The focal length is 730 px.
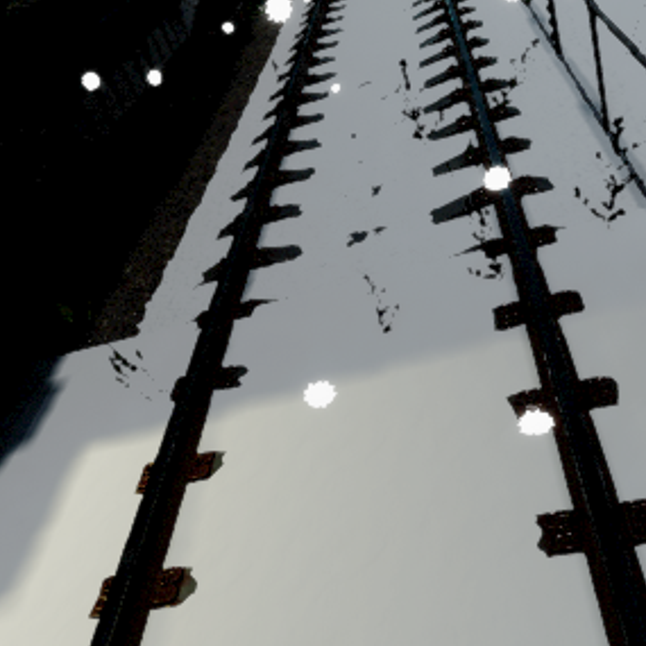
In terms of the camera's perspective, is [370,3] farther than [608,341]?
Yes

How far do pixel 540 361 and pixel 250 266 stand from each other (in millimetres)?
2692

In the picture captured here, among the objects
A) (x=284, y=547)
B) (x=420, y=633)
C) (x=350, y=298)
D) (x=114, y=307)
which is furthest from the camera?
(x=114, y=307)

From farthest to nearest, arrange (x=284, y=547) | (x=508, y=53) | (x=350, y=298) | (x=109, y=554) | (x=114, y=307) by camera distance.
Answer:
(x=508, y=53), (x=114, y=307), (x=350, y=298), (x=109, y=554), (x=284, y=547)

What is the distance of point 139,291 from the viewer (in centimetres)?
638

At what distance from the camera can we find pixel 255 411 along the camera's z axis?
424cm

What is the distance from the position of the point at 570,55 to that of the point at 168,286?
4649mm

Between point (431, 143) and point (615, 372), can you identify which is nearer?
point (615, 372)

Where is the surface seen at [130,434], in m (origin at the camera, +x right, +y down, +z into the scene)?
(-1.21, 0.69, 4.47)

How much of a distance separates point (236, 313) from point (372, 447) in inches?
72.7

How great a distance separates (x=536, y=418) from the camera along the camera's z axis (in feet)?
9.76

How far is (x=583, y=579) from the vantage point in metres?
2.77

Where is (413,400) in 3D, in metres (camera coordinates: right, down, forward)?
(0.47, 0.41, 3.87)

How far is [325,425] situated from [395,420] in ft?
1.34

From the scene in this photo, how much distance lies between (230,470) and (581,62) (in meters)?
5.51

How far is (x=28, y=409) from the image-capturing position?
513cm

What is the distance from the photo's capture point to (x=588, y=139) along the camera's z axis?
18.8 ft

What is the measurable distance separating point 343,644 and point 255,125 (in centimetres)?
725

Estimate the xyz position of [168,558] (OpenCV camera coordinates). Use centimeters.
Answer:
(-76, 115, 354)

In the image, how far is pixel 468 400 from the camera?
147 inches

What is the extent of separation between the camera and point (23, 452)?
4707mm

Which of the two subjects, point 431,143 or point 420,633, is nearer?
point 420,633

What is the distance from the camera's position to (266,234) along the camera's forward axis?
6.21 metres
